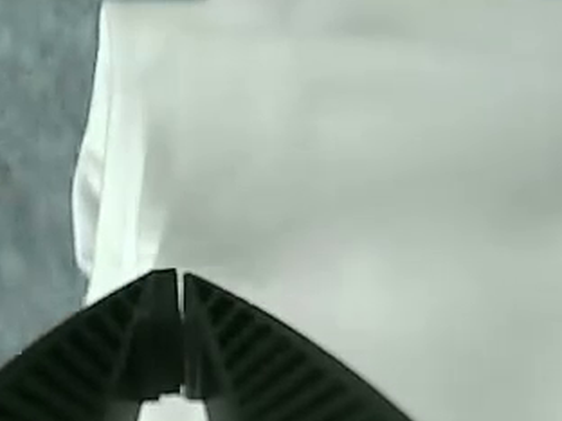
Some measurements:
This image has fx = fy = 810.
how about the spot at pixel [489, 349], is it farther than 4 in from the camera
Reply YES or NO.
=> YES
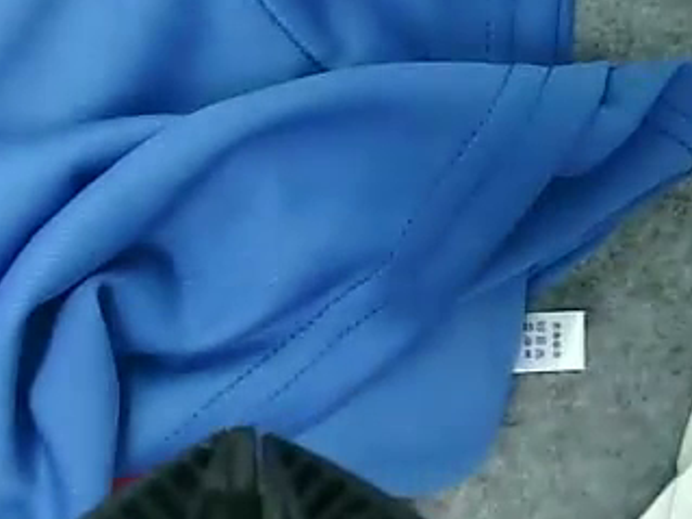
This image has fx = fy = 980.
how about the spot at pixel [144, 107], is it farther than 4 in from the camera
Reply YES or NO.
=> YES
